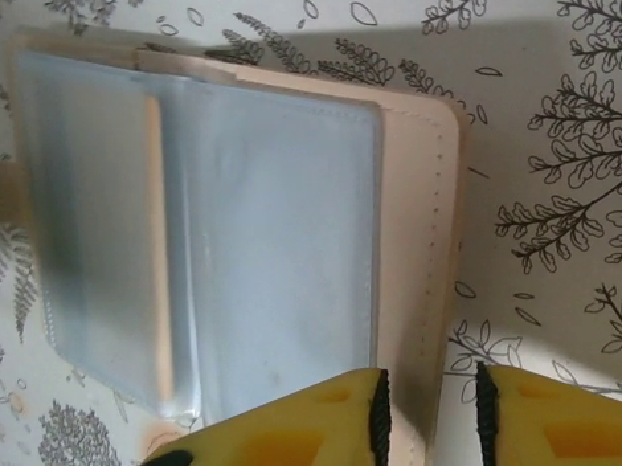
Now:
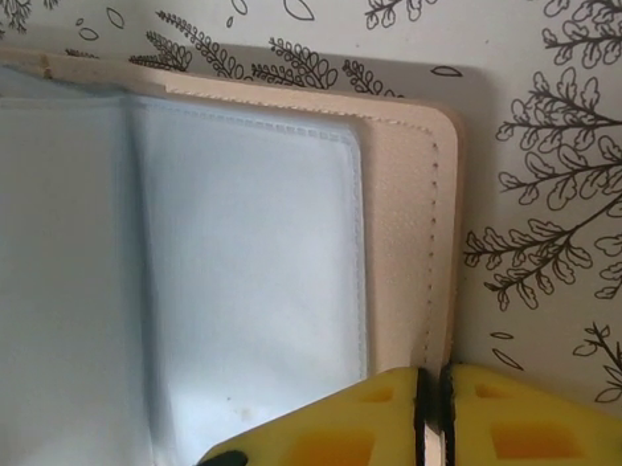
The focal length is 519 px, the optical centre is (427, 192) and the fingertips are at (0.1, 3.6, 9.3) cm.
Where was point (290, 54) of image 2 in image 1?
[353, 53]
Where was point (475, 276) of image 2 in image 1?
[504, 244]
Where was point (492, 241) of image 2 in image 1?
[520, 214]
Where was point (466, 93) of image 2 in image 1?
[504, 90]
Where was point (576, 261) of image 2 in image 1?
[590, 231]
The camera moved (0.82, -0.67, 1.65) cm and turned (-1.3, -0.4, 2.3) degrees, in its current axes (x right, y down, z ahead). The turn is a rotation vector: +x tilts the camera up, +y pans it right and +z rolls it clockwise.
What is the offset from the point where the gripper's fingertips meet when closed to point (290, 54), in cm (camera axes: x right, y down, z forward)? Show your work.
Same point in image 1: (353, 53)
Lens distortion: small
With the camera's turn undone = (353, 53) rotated by (1.3, 0.4, -2.3) degrees = (350, 43)
Parallax in x = 350 − 290 = 60 px
Pixels from centre = 350 − 427 = -77 px
Depth = (focal length × move right − pixels from centre × move ahead) / parallax = (519 × 0.82 − (-77) × 1.65) / 60 = (425.58 − (-127.05)) / 60 = 552.63 / 60 = 9.2 cm
Right of the camera = (x − centre x) × depth / focal length = (290 − 427) × 9.2 / 519 = -2.4 cm
Down from the camera = (y − centre y) × depth / focal length = (54 − 192) × 9.2 / 519 = -2.4 cm
Offset = (right, down, depth) − fingertips = (-2.4, -2.4, 9.2) − (0.1, 3.6, 9.3) = (-2.5, -6.0, -0.1) cm
Between the fingers? no
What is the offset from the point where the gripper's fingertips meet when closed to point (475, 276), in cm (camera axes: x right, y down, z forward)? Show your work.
Same point in image 1: (504, 244)
Lens distortion: small
With the camera's turn undone = (504, 244) rotated by (1.3, 0.4, -2.3) degrees = (509, 229)
Parallax in y = 229 − 276 = -47 px
Pixels from centre = 229 − 192 = 37 px
Depth = (focal length × move down − pixels from centre × move ahead) / parallax = (519 × (-0.67) − 37 × 1.65) / (-47) = (-347.73 − 61.05) / (-47) = -408.78 / (-47) = 8.7 cm
Right of the camera = (x − centre x) × depth / focal length = (475 − 427) × 8.7 / 519 = 0.8 cm
Down from the camera = (y − centre y) × depth / focal length = (276 − 192) × 8.7 / 519 = 1.4 cm
Offset = (right, down, depth) − fingertips = (0.8, 1.4, 8.7) − (0.1, 3.6, 9.3) = (0.7, -2.2, -0.6) cm
Between the fingers? no
